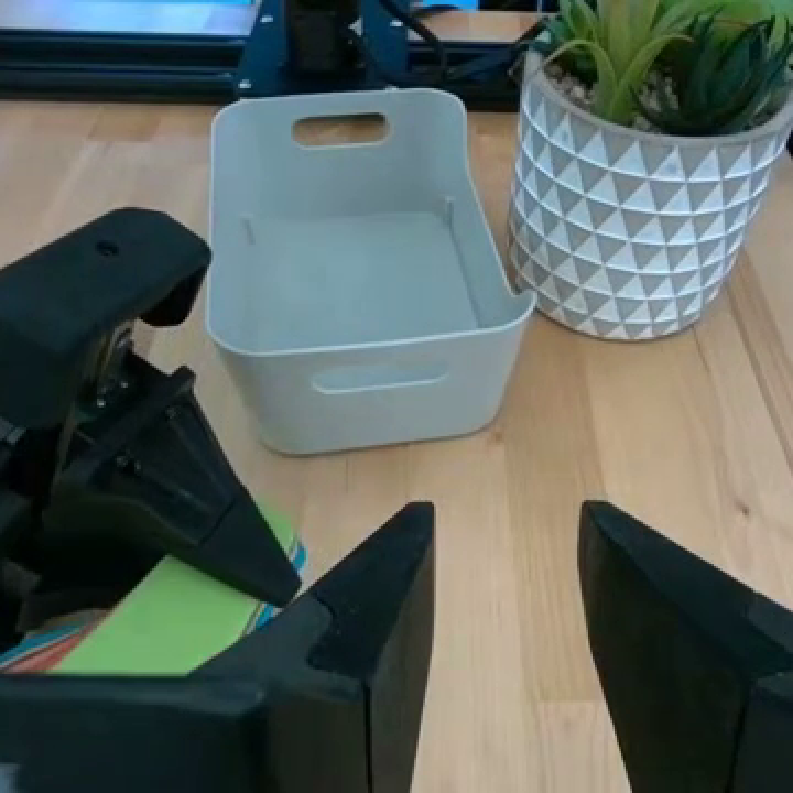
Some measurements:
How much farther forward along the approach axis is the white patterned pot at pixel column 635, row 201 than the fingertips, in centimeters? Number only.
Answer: 24.3
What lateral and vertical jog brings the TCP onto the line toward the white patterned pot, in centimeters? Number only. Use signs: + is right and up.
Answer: (+8.0, +3.1)
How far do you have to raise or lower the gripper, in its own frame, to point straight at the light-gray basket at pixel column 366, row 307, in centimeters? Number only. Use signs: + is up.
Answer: -3.2
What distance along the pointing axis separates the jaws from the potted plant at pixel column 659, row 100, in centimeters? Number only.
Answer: 24.6
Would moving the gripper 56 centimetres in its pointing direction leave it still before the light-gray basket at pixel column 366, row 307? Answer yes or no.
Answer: No
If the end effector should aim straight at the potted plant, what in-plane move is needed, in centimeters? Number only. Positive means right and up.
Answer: (+8.7, +7.5)
